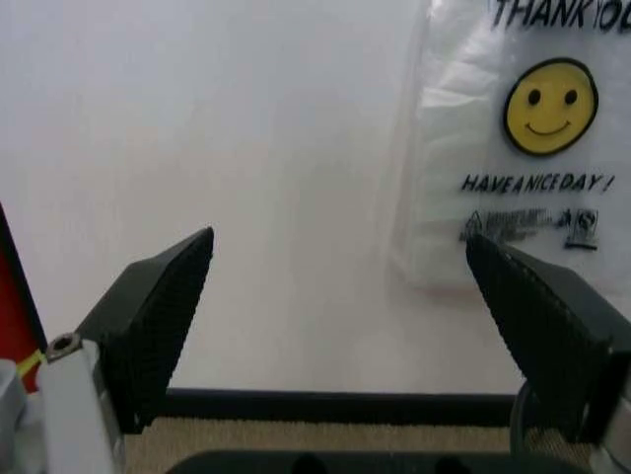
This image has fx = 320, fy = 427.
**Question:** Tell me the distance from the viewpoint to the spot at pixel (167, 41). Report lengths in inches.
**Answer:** 16.1 in

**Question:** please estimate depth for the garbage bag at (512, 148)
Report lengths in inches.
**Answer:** 16.0 in

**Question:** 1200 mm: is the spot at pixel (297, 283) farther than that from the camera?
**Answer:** no

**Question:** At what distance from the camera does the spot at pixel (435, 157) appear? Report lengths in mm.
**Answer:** 416 mm

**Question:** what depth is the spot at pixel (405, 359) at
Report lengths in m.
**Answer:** 0.541 m

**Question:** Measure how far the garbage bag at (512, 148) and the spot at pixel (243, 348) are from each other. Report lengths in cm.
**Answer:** 45.9 cm

